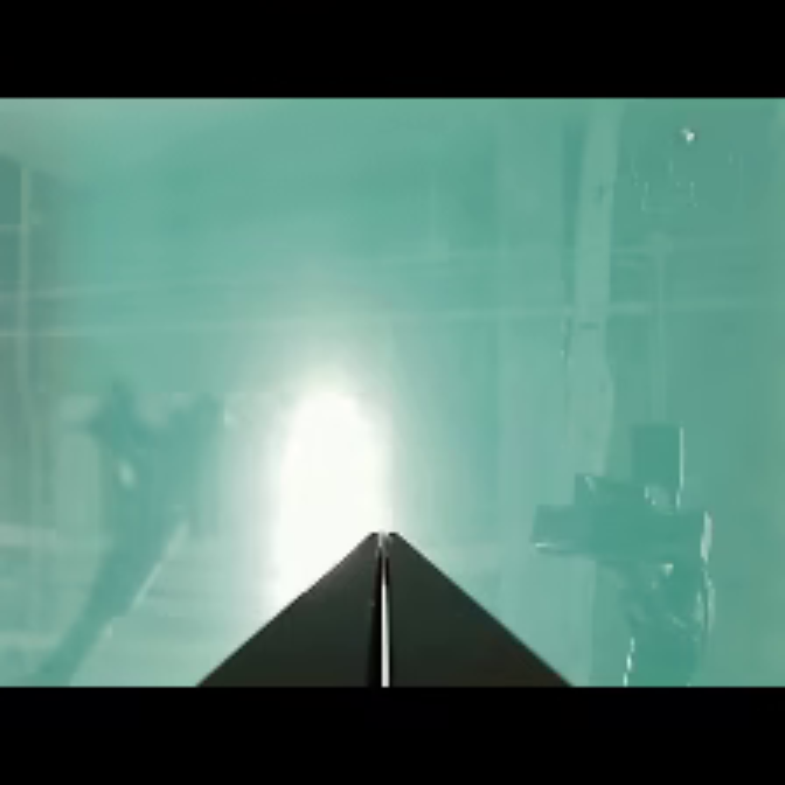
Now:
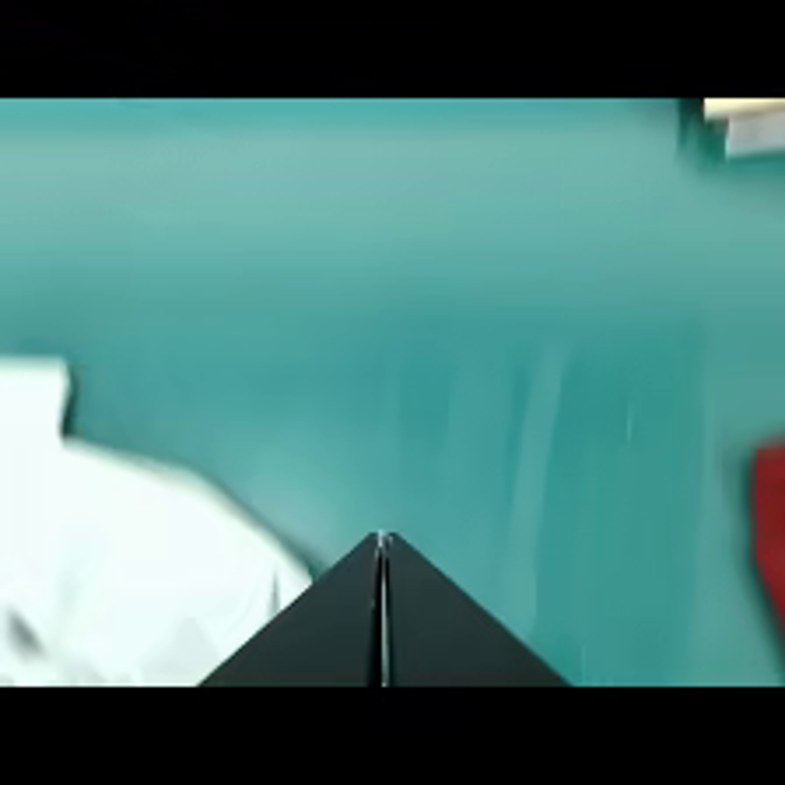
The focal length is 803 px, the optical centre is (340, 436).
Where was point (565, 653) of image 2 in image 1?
[618, 516]
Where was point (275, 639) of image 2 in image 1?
on the gripper
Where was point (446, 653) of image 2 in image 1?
on the gripper
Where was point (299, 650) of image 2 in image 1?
on the gripper
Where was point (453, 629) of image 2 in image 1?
on the gripper
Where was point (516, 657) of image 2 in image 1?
on the gripper
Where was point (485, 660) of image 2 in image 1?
on the gripper
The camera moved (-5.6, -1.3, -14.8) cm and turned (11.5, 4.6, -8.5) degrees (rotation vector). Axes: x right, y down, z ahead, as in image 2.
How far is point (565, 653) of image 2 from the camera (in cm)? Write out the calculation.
Same point in image 1: (618, 516)
Lens distortion: small
With the camera's turn undone = (618, 516) rotated by (-11.5, -4.6, 8.5) degrees = (531, 717)
Disparity in y = 717 - 653 = 64 px
Pixels from centre = 717 - 436 = 281 px
Depth = (focal length × move down - pixels from centre × move ahead) / disparity = (803 × (-1.3) - 281 × (-14.8)) / 64 = (-1043.9 - (-4158.8)) / 64 = 3114.9 / 64 = 48.7 cm
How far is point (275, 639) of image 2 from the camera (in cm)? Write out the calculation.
Same point in image 1: it moves with the camera, so can't triangulate
Depth ≈ 11.5 cm
